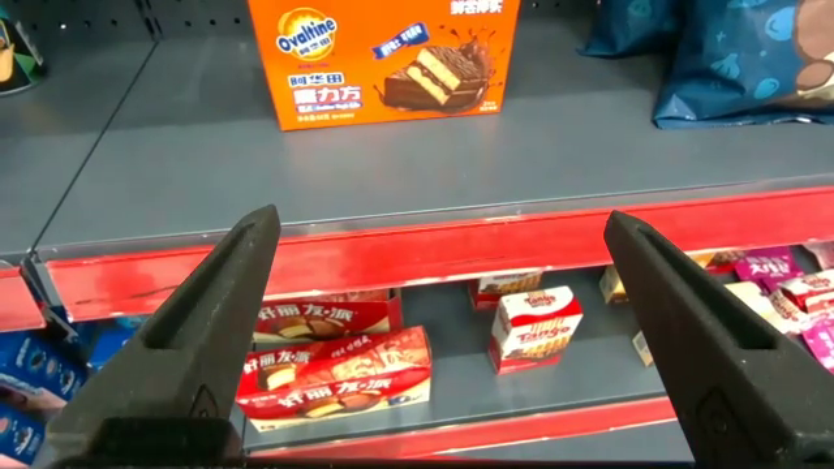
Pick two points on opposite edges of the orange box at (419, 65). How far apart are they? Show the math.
Physical span ≈ 17.4 cm
Edges: (263, 65), (507, 65)
Apparent span = 507 - 263 = 244 px
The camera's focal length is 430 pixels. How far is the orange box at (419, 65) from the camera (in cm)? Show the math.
Distance from the camera = focal length × physical span / apparent span = 430 × 17.4 / 244 = 30.7 cm
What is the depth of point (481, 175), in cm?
29.8
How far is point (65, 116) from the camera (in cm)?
34.1
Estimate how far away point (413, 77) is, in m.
0.314
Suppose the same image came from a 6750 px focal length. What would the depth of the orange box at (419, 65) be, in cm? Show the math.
Distance from the camera = focal length × physical span / apparent span = 6750 × 17.4 / 244 = 481.4 cm
